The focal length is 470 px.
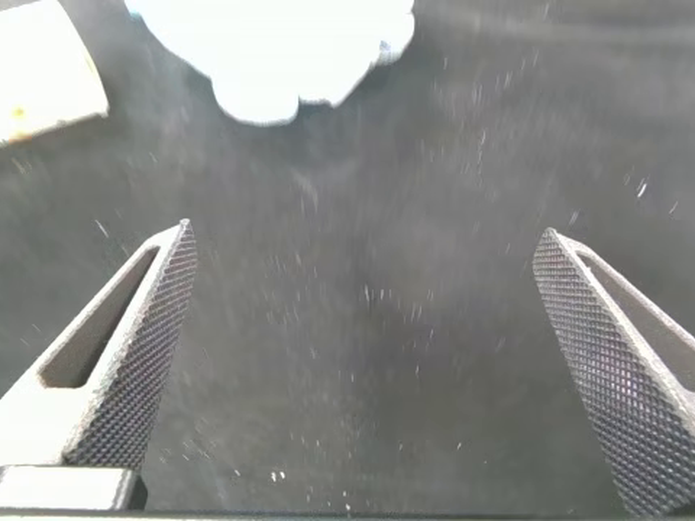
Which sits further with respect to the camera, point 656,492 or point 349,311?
point 349,311

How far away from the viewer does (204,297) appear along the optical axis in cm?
22.6

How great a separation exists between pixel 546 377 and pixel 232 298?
0.499ft

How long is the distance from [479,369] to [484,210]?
0.087m

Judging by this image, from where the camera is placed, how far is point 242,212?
0.813 feet

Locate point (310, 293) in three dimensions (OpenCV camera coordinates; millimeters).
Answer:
(-18, 16, 230)

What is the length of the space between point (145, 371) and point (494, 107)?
0.854 ft

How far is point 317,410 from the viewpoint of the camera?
20.6cm

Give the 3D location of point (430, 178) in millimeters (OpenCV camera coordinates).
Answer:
(46, -45, 264)

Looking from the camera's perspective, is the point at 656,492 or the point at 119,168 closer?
the point at 656,492

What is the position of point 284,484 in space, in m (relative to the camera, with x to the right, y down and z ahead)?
(-0.026, 0.093, 0.193)

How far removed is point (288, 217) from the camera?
0.248 m

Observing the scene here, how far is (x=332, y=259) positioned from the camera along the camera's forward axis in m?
0.239

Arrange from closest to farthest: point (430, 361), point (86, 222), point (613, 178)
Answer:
point (430, 361) → point (86, 222) → point (613, 178)

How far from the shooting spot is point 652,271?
0.807ft

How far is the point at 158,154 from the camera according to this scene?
26.2 centimetres

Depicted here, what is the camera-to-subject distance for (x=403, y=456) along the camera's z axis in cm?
20.0

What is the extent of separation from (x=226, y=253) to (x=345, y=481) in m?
0.121

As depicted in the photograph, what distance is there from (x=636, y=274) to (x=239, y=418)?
8.22 inches

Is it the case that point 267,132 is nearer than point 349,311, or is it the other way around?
point 349,311

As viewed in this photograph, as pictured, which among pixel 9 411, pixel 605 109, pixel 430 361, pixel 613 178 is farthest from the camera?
pixel 605 109

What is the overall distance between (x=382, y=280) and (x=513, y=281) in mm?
66

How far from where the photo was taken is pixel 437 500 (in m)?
0.194
